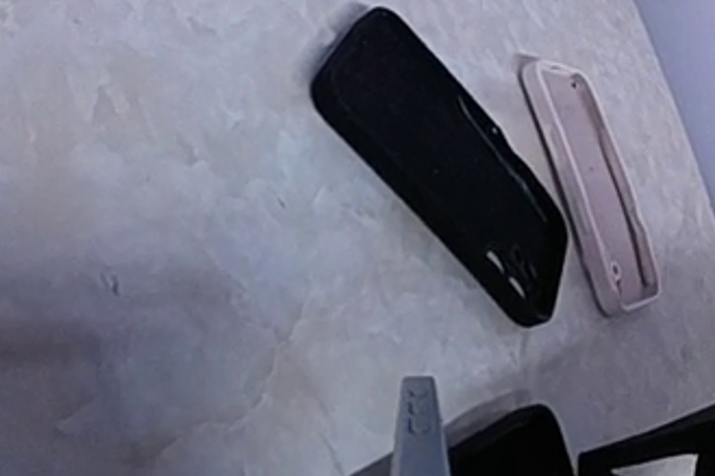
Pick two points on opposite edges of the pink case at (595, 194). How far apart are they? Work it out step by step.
Real size ≈ 15.6 cm
Opposite edges: (550, 61), (634, 310)
Apparent size = sqrt((634 - 550)^2 + (310 - 61)^2) = 263 px
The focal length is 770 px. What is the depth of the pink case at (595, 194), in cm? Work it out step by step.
Distance = focal length * real size / apparent size = 770 * 15.6 / 263 = 45.7 cm
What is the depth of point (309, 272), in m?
0.261
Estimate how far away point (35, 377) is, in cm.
18.1
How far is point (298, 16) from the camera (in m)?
0.288
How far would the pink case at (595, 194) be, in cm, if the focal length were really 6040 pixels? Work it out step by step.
Distance = focal length * real size / apparent size = 6040 * 15.6 / 263 = 358.3 cm
